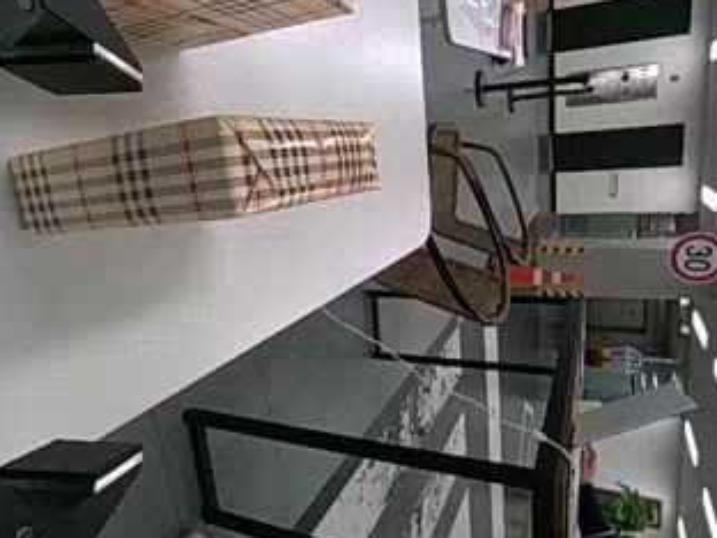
Looking at this photo, what's the depth of the spot at pixel (658, 458)? 8.97 meters
Find the distance between the spot at pixel (697, 504) and the camera. 7.88 meters
closest to cam between the spot at pixel (122, 387) and the spot at pixel (688, 125)? the spot at pixel (122, 387)
Does the spot at pixel (394, 311) lie farther from the camera than the spot at pixel (182, 516)? yes
